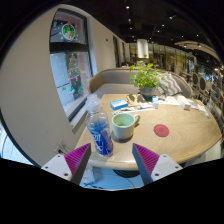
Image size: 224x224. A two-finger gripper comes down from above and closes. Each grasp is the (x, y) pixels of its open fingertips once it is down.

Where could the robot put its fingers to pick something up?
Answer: [[79, 108], [109, 110]]

